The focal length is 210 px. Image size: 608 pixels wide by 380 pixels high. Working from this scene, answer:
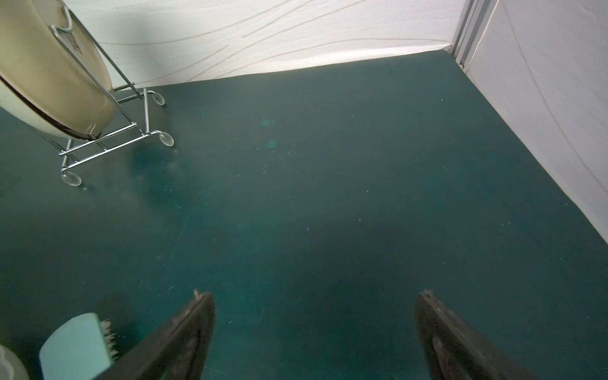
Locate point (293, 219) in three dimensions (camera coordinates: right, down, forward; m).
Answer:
(-0.015, 0.032, 0.224)

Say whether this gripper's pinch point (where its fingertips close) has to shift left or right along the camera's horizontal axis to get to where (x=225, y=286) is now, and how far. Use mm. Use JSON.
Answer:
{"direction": "left", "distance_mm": 74}

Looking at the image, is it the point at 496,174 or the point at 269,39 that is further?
the point at 269,39

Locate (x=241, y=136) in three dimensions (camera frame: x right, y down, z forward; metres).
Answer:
(-0.095, -0.067, 0.309)

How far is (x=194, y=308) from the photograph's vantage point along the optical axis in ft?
0.279

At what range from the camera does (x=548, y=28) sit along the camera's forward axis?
0.876 feet

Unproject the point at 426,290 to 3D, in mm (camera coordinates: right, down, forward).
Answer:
(98, 80, 176)

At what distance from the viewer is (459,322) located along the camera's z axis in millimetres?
68

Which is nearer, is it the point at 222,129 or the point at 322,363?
the point at 322,363

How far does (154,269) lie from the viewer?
206 mm

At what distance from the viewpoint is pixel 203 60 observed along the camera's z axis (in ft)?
1.308

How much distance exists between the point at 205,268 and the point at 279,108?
0.788ft

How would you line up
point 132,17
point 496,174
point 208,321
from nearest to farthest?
point 208,321 → point 496,174 → point 132,17

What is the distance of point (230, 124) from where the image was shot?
328 millimetres

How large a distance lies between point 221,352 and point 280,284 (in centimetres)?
6.2

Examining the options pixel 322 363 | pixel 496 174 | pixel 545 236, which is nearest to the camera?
pixel 322 363

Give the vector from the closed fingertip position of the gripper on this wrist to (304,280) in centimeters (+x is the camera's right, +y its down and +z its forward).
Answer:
(-0.3, 2.7, 9.3)

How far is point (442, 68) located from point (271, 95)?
0.976 feet

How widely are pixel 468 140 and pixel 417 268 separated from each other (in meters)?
0.179

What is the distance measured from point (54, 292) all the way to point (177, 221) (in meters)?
0.117

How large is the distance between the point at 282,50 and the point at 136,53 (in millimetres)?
271

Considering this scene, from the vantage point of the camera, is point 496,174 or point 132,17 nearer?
point 496,174

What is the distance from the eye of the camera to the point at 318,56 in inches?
15.77

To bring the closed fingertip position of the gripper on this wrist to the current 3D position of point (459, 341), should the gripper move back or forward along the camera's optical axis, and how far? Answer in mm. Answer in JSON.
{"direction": "back", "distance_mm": 31}

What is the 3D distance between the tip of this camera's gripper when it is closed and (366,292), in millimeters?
102

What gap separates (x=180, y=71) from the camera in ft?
1.350

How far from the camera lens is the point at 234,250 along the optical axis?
0.690ft
